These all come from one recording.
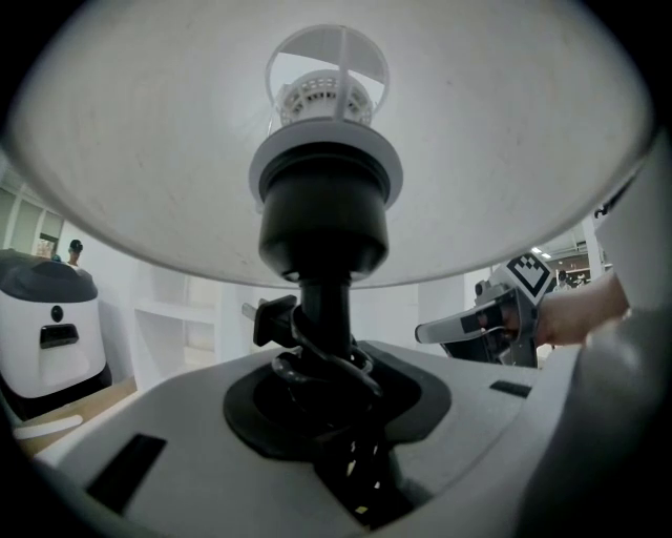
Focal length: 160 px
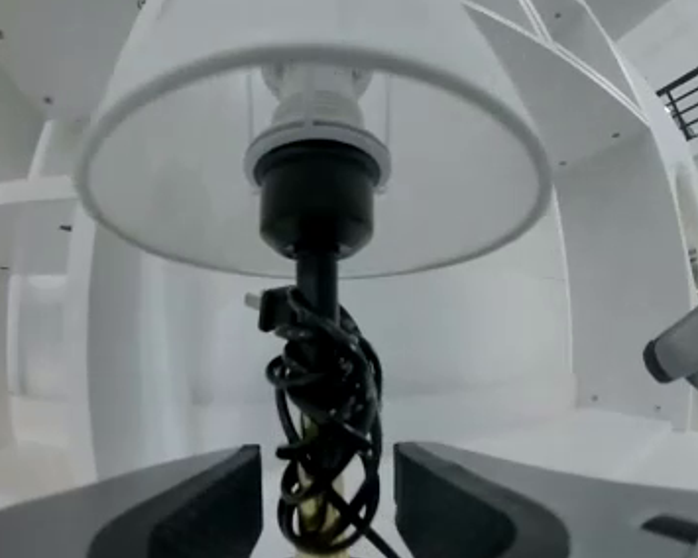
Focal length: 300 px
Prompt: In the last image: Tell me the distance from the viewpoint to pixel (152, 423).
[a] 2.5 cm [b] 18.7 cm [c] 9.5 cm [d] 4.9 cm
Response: b

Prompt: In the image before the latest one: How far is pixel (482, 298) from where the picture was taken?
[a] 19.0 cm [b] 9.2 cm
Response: a

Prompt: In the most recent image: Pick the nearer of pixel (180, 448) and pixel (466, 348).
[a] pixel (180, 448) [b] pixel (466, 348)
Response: a

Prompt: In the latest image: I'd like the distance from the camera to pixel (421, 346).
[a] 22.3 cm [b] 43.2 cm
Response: b

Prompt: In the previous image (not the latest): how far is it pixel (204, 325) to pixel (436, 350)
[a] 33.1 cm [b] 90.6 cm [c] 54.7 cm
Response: b

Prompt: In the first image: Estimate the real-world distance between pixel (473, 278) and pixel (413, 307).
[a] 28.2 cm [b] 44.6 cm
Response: a

